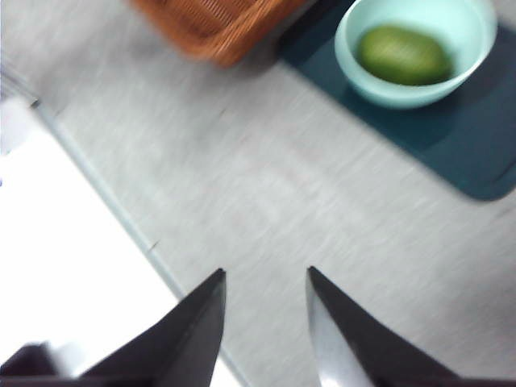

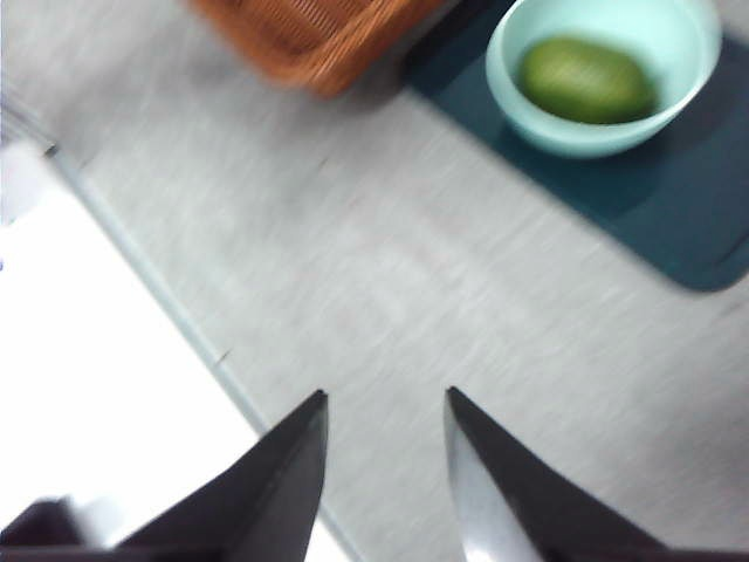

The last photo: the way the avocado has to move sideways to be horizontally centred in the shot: left.
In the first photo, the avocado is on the right.
